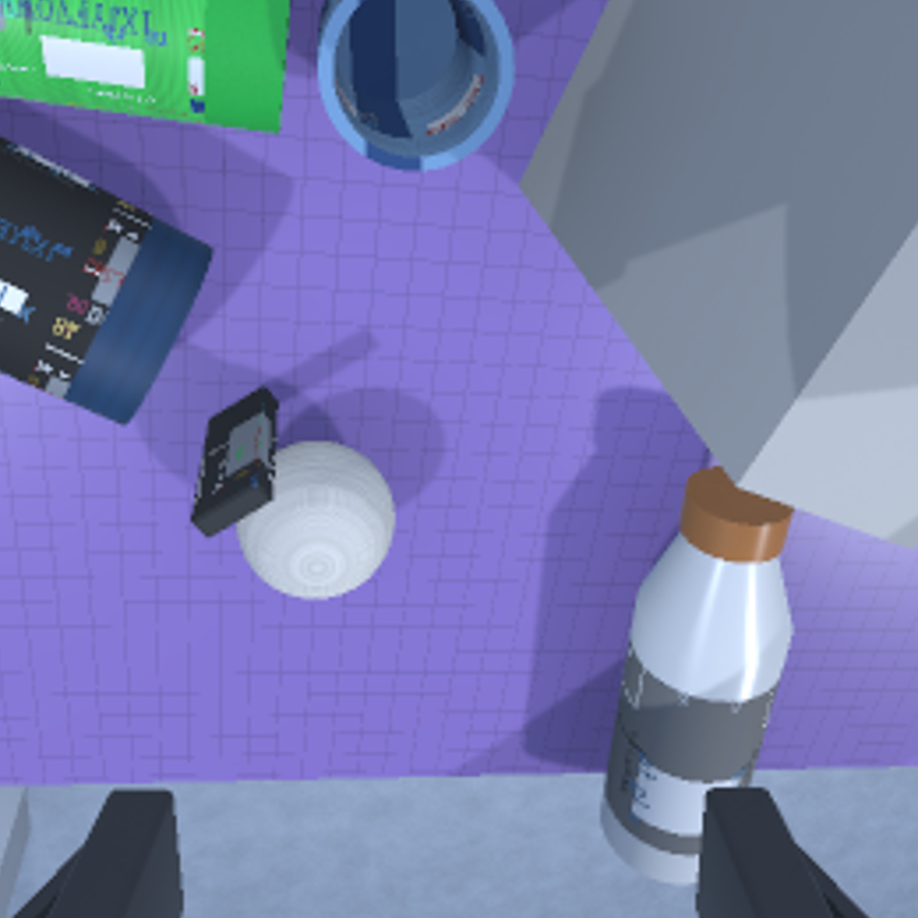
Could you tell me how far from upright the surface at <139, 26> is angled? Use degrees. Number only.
85
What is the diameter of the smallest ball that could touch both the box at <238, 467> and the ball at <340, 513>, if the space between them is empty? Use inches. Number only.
0.2
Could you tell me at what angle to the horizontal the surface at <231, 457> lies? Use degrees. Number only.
90
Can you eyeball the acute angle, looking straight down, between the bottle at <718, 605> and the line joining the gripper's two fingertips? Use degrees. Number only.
88
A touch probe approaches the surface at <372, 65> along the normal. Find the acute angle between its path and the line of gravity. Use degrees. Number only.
1
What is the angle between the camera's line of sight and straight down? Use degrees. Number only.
33
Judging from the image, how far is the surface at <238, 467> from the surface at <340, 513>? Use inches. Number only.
1.1
